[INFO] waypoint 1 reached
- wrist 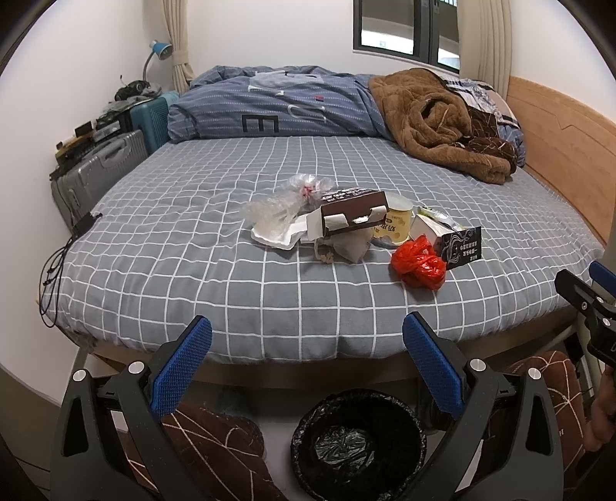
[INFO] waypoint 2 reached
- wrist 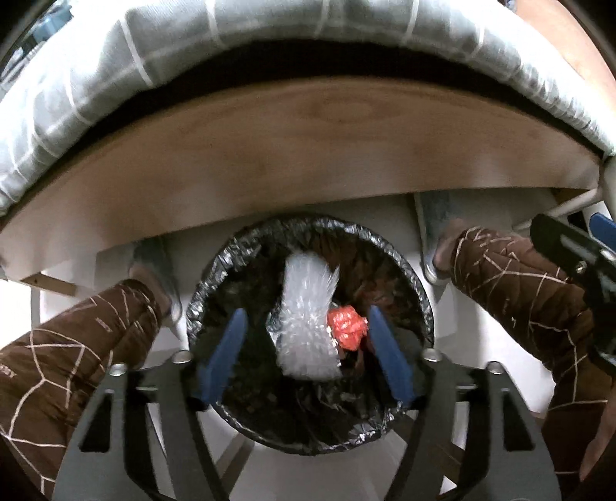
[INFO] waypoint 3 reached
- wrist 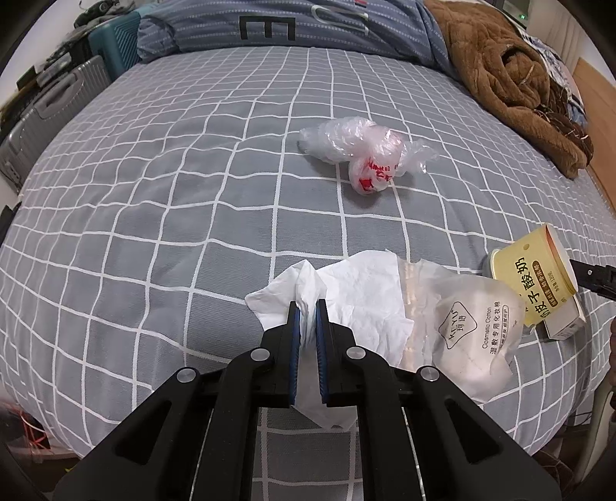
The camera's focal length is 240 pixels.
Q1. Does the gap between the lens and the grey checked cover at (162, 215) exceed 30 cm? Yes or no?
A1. no

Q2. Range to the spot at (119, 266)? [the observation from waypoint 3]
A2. around 14.2 cm

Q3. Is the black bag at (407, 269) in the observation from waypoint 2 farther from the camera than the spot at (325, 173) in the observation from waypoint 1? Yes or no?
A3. no

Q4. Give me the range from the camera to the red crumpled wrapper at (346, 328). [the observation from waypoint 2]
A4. around 40.9 cm

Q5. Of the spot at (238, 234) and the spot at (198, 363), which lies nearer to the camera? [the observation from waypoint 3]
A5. the spot at (198, 363)

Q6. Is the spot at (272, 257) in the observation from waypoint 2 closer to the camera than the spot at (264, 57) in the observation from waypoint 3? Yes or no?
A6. yes

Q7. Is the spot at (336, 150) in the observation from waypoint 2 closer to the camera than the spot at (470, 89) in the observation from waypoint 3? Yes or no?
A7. yes

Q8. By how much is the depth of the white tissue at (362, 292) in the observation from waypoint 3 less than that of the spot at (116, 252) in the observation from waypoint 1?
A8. 14.9 cm

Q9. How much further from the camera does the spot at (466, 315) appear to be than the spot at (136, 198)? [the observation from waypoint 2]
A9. around 31.0 cm

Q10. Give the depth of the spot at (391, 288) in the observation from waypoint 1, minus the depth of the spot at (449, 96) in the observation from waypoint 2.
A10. 12.5 cm

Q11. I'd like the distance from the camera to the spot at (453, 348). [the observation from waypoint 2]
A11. around 48.2 cm

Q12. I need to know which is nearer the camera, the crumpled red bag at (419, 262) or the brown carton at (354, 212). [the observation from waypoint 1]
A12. the crumpled red bag

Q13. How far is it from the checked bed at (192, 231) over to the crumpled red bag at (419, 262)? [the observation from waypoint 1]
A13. around 32.1 cm

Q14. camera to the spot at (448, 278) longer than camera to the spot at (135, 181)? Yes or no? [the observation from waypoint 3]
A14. no

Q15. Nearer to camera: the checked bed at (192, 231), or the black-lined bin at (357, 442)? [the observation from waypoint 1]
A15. the checked bed

